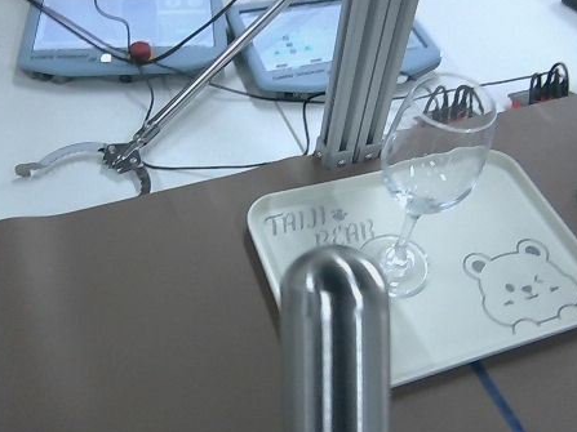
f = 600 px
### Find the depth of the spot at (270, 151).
0.76 m

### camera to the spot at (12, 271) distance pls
0.56 m

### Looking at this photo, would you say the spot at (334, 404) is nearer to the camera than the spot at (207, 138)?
yes

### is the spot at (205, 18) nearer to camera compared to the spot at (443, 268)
no

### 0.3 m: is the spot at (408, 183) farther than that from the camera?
yes

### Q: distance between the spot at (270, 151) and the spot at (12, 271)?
0.34 m

